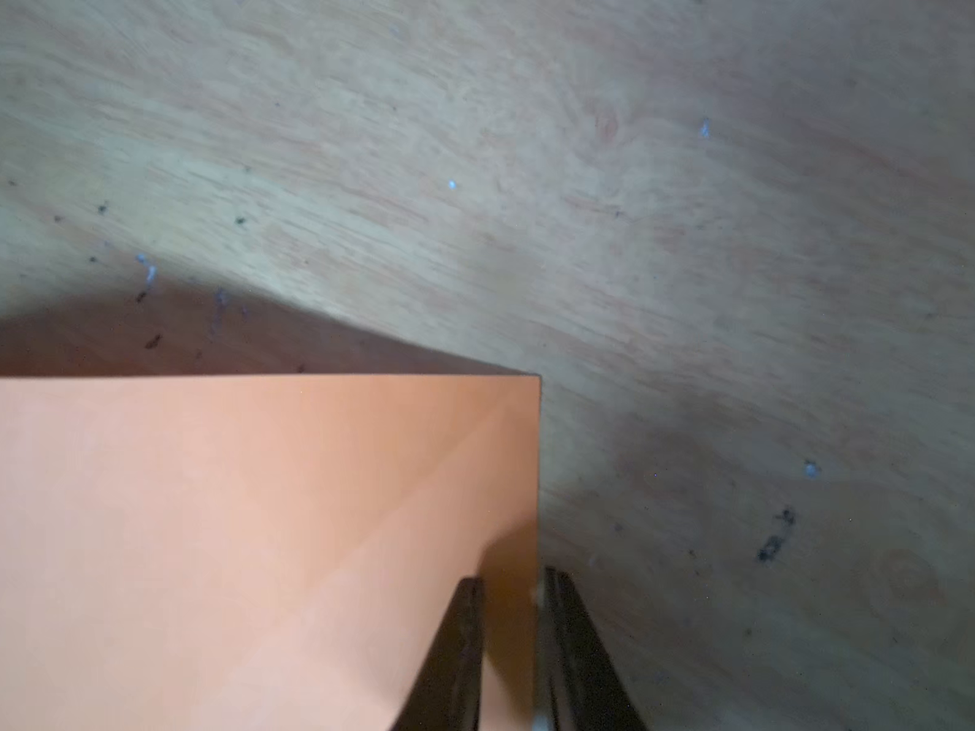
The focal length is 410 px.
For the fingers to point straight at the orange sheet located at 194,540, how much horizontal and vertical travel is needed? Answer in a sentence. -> You point straight at the orange sheet located at 194,540 after moving 0.072 metres to the left and 0.011 metres up.
